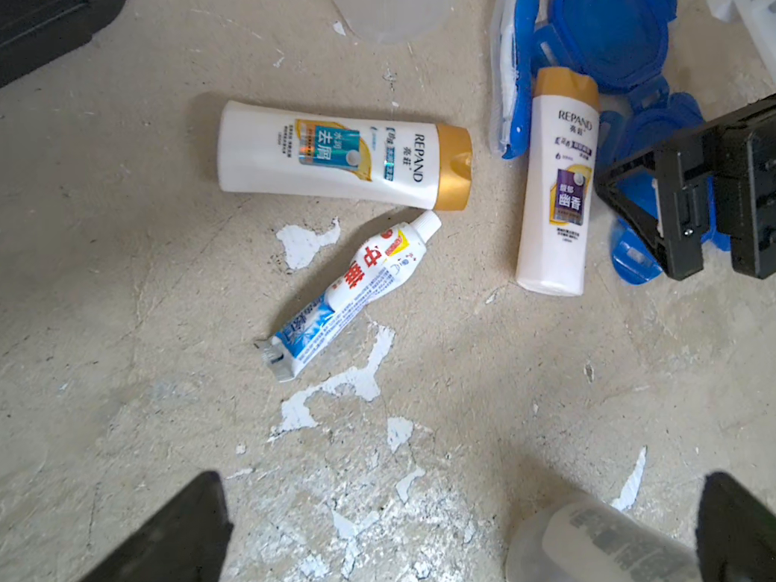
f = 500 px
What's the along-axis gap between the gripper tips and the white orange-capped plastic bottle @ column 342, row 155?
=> Still 15.6 centimetres.
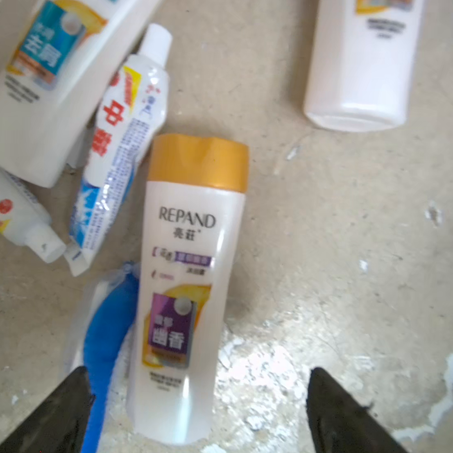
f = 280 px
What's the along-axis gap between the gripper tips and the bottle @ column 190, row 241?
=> Still 3.2 centimetres.
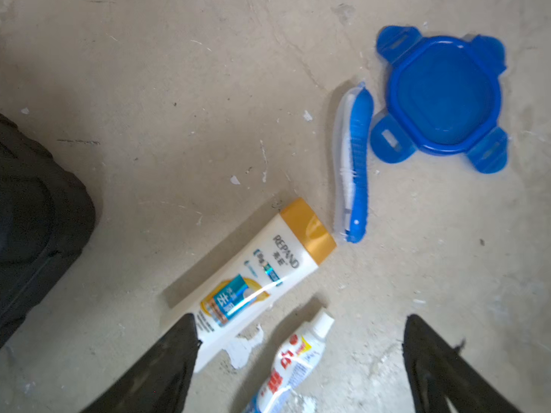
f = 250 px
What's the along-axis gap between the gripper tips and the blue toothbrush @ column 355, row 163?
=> Still 10.5 centimetres.
